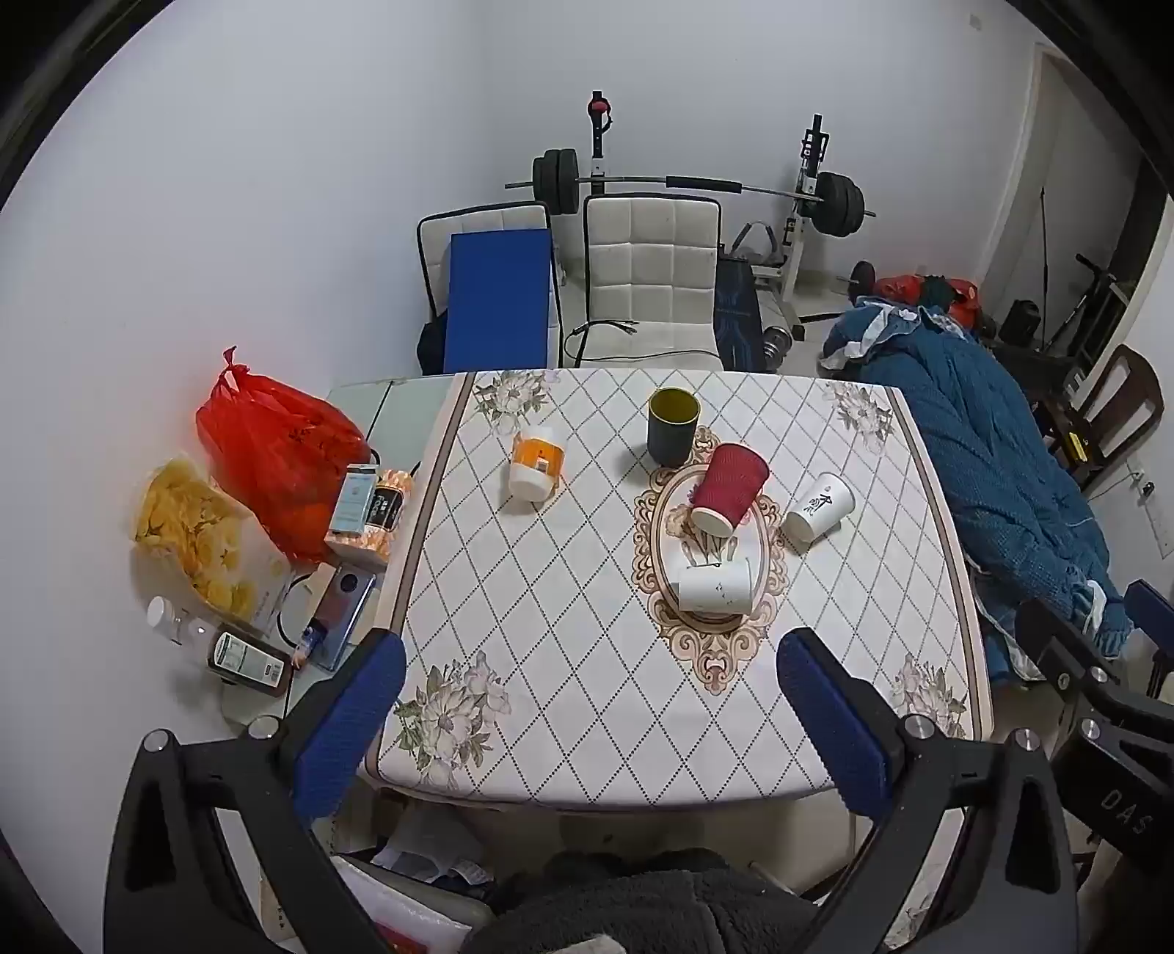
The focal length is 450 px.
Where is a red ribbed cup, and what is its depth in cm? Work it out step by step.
Pixel: (728, 488)
Edges: (702, 533), (749, 449)
Span in pixels = √((749 - 702)² + (533 - 449)²) = 96 px
True span ≈ 13.1 cm
Depth = focal length × true span / span in pixels = 450 × 13.1 / 96 = 61.4 cm
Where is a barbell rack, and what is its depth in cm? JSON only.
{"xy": [698, 184], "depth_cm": 159.7}
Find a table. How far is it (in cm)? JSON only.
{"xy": [558, 704], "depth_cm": 49.8}
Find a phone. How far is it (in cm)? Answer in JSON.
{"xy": [341, 613], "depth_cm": 56.1}
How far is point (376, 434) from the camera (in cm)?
75.7
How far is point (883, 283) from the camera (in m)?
1.909
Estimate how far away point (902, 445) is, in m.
0.685
